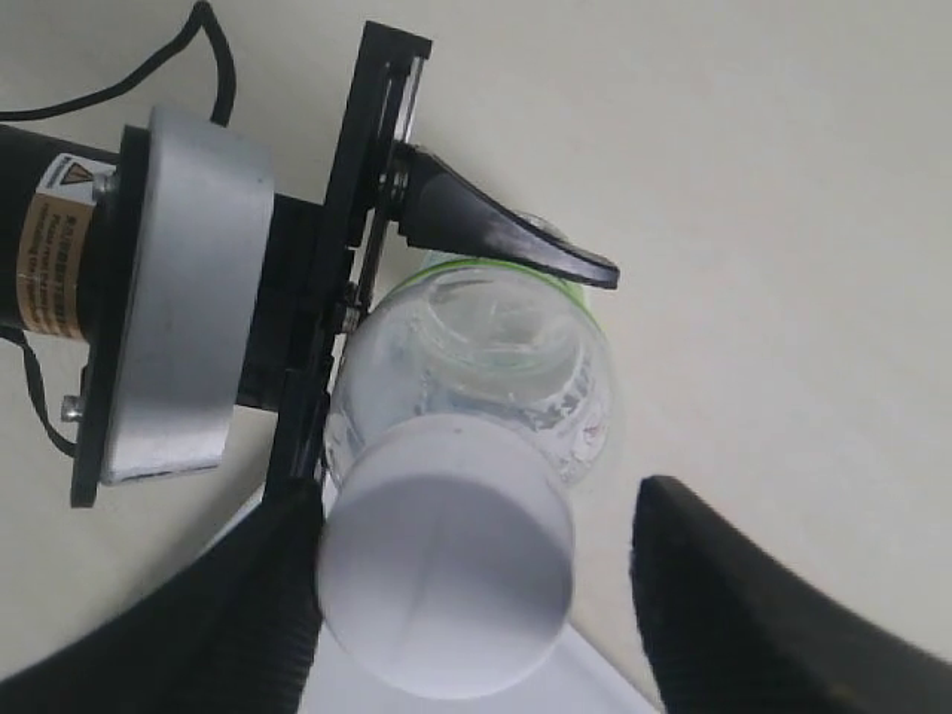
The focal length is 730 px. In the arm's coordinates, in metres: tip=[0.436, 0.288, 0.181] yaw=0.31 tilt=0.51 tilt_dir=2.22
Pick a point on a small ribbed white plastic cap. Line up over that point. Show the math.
Small ribbed white plastic cap: at (448, 571)
Going straight down, the gripper lands at: (483, 531)
Gap right in the picture ≈ 0.000 m
Gap up in the picture ≈ -0.001 m
Picture right, in the arm's axes = (cos(yaw), sin(yaw)) = (cos(0.31), sin(0.31)) = (0.952, 0.305)
Picture up, in the arm's axes = (-sin(yaw), cos(yaw)) = (-0.305, 0.952)
Move = gap right · picture right + gap up · picture up = 0.000 · (0.952, 0.305) + (-0.001) · (-0.305, 0.952) = (0.000, -0.001) m
Goal = tip + move = (0.436, 0.288) + (0.000, -0.001) = (0.436, 0.287) m
Length of the move = √(0.000² + (-0.001)²) = 0.001 m
Lined up to begin with (within 0.02 m)? 0.001 < 0.02, so yes
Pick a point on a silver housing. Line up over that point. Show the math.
Silver housing: at (171, 298)
Going straight down, the gripper lands at: (483, 531)
Gap right in the picture ≈ -0.054 m
Gap up in the picture ≈ 0.038 m
Picture right, in the arm's axes = (cos(yaw), sin(yaw)) = (cos(0.31), sin(0.31)) = (0.952, 0.305)
Picture up, in the arm's axes = (-sin(yaw), cos(yaw)) = (-0.305, 0.952)
Move = gap right · picture right + gap up · picture up = -0.054 · (0.952, 0.305) + 0.038 · (-0.305, 0.952) = (-0.063, 0.020) m
Goal = tip + move = (0.436, 0.288) + (-0.063, 0.020) = (0.373, 0.308) m
Length of the move = √((-0.063)² + 0.020²) = 0.066 m
Lined up to begin with (within 0.02 m)? 0.066 ≥ 0.02, so no
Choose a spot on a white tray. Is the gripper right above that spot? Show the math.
White tray: at (603, 692)
Going straight down, the gripper lands at: (483, 531)
Gap right in the picture ≈ 0.020 m
Gap up in the picture ≈ -0.091 m
Picture right, in the arm's axes = (cos(yaw), sin(yaw)) = (cos(0.31), sin(0.31)) = (0.952, 0.305)
Picture up, in the arm's axes = (-sin(yaw), cos(yaw)) = (-0.305, 0.952)
Move = gap right · picture right + gap up · picture up = 0.020 · (0.952, 0.305) + (-0.091) · (-0.305, 0.952) = (0.047, -0.081) m
Goal = tip + move = (0.436, 0.288) + (0.047, -0.081) = (0.483, 0.207) m
Length of the move = √(0.047² + (-0.081)²) = 0.094 m
Lined up (within 0.02 m)? 0.094 ≥ 0.02, so no
